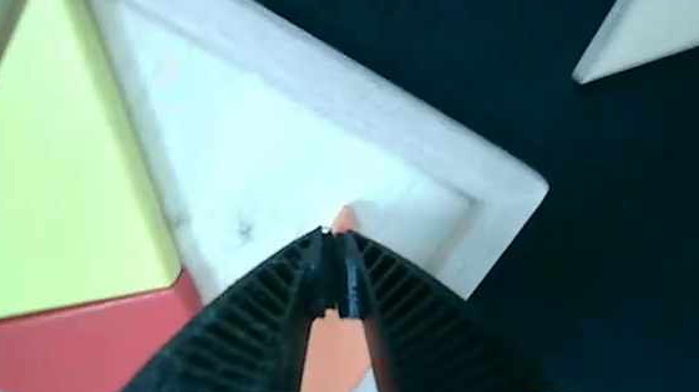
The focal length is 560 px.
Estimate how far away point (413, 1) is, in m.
0.114
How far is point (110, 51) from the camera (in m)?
0.116
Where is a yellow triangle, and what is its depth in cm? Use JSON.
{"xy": [77, 234], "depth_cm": 12.7}
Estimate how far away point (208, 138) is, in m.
0.121
